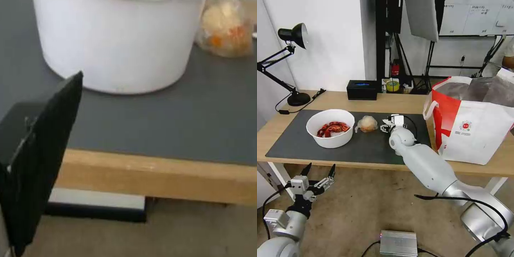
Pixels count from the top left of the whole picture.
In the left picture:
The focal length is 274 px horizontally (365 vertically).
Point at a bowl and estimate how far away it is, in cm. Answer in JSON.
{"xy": [121, 21], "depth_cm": 25.5}
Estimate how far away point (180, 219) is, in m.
1.207
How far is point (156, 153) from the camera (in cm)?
24.3
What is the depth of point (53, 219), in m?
1.113
